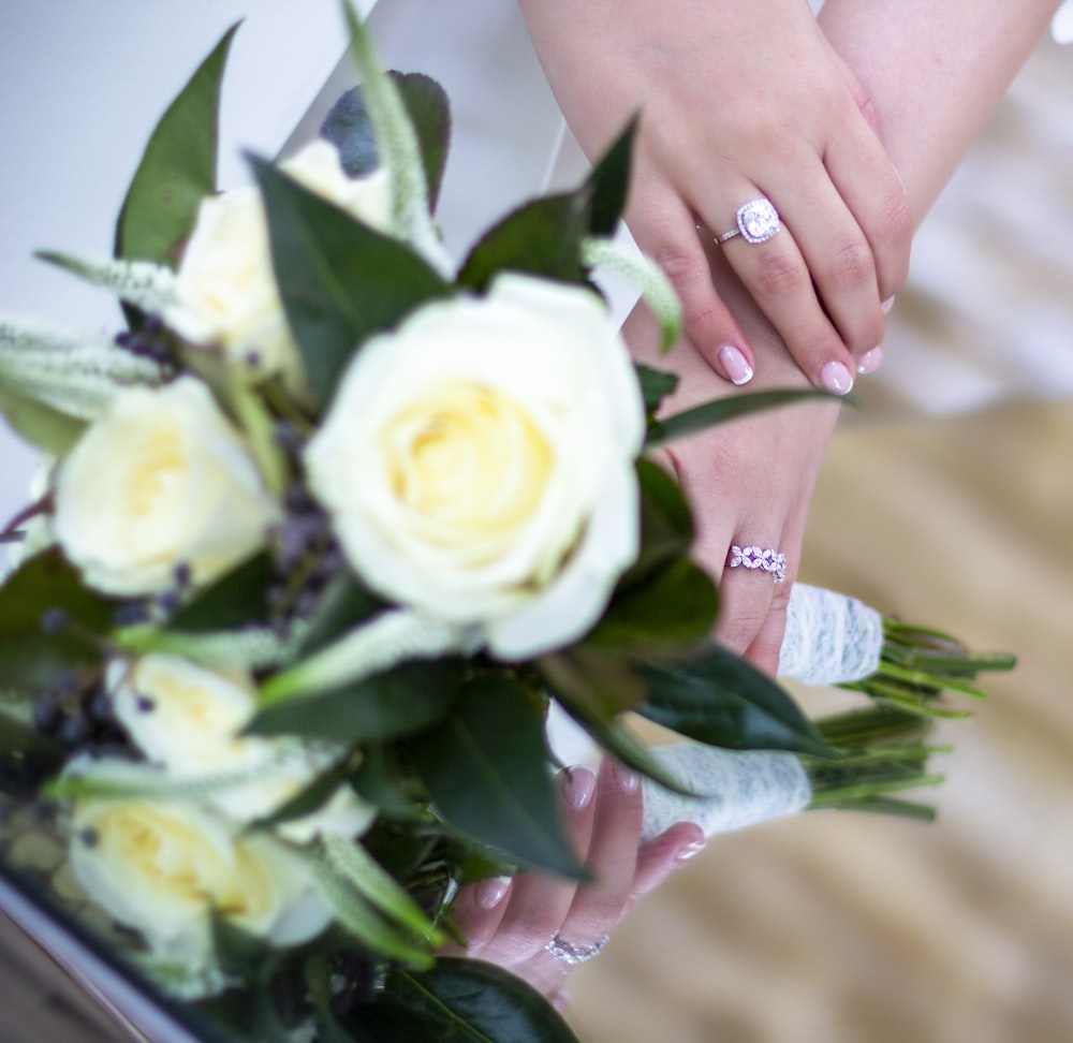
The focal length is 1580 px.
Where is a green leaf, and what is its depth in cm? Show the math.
Location: (336, 277)
Edge pixels: (252, 157), (370, 335)
Apparent span = sqrt((370 - 252)^2 + (335 - 157)^2) = 214 px
Physical span ≈ 5.4 cm
Distance from the camera = focal length * physical span / apparent span = 1580 * 5.4 / 214 = 39.9 cm
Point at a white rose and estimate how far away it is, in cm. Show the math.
Location: (489, 461)
Edge pixels: (493, 651), (499, 278)
Apparent span = sqrt((499 - 493)^2 + (651 - 278)^2) = 373 px
Physical span ≈ 8.9 cm
Distance from the camera = focal length * physical span / apparent span = 1580 * 8.9 / 373 = 37.7 cm
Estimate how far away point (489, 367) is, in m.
0.372
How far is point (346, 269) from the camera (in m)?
0.400
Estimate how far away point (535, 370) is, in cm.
37.3
